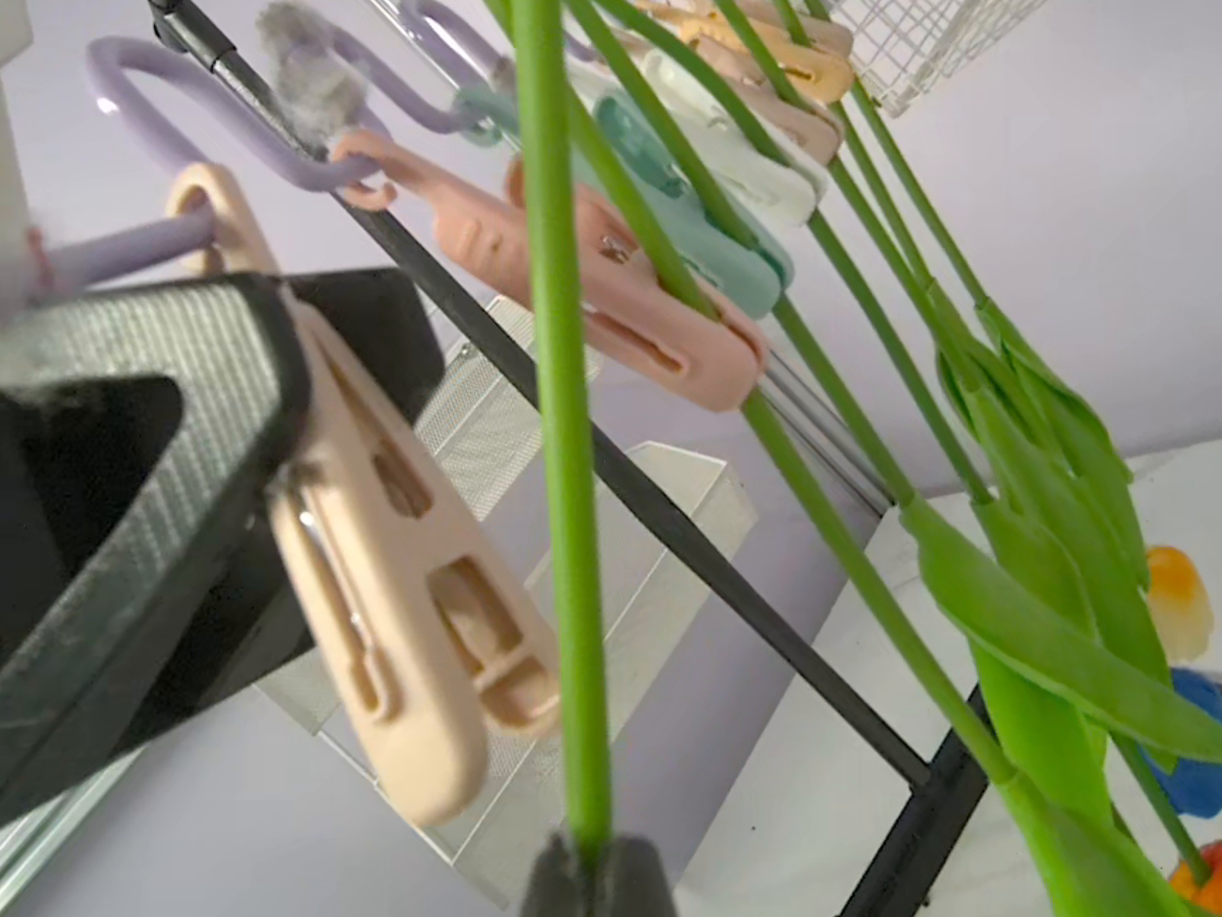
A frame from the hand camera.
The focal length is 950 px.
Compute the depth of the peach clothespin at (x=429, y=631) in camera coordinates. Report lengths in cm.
Roughly 9.5 centimetres.
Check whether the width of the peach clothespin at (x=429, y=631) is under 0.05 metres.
yep
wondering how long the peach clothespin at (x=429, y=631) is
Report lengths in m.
Looks like 0.045 metres.
